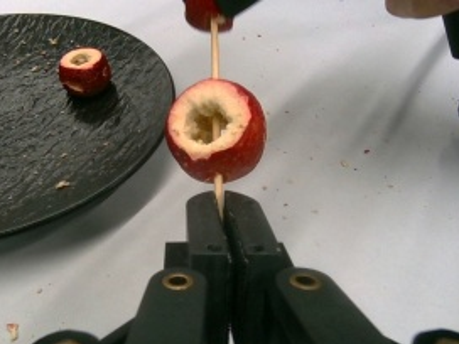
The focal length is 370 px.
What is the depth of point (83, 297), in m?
0.156
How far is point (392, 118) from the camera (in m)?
0.244
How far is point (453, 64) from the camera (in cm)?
29.2
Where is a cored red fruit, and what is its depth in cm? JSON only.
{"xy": [228, 155], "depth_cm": 9.5}
